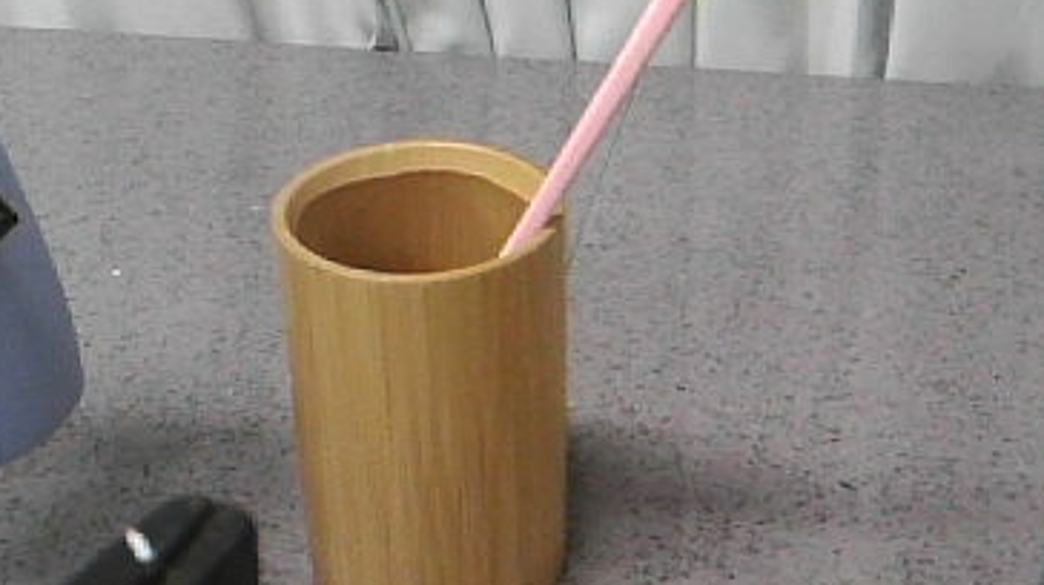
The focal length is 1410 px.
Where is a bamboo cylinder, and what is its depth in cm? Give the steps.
Location: (425, 336)
Endpoints: (297, 409), (565, 378)
Apparent size = √((565 − 297)² + (409 − 378)²) = 270 px
Real size ≈ 7.6 cm
Depth = focal length × real size ÷ apparent size = 1410 × 7.6 ÷ 270 = 39.7 cm
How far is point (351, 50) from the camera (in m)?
0.84
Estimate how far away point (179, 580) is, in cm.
9.8
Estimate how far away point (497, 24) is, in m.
0.82
